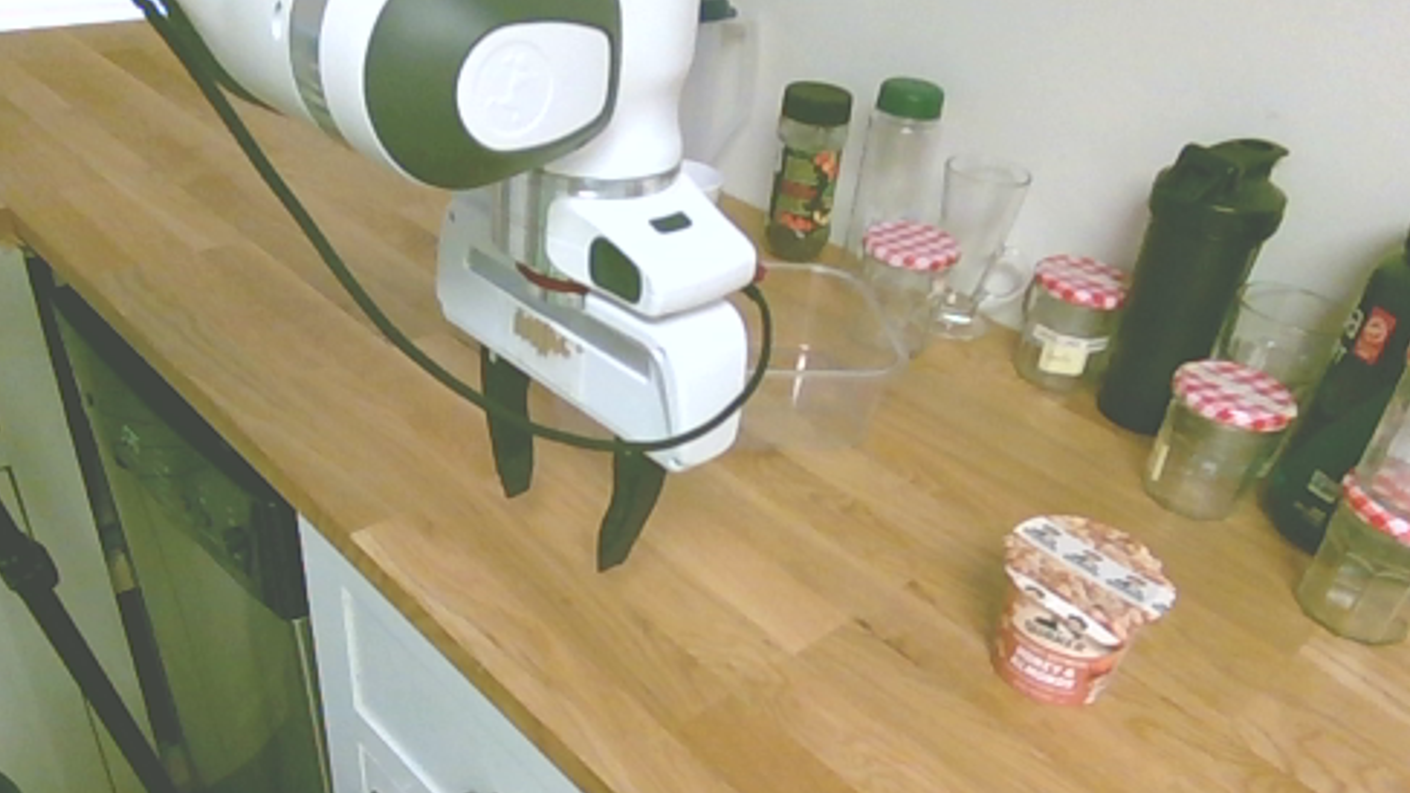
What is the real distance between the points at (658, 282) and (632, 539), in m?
0.177
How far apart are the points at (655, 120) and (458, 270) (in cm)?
16.2
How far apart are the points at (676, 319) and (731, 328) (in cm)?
3.0
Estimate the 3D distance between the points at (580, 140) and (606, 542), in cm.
23.2
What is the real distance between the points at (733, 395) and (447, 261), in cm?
18.8
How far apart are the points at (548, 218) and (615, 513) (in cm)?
16.2
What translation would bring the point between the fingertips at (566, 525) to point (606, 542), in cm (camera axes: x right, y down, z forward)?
2.6, 1.0, -4.2
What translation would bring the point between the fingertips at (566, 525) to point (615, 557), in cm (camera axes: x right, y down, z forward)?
3.0, 1.7, -3.7
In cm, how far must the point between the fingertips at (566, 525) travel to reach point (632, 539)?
5.4
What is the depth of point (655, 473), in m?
0.585
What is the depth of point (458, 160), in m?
0.411
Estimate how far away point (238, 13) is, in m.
0.429
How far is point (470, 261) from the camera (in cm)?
59.6
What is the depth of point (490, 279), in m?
0.585
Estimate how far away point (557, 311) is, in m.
0.558
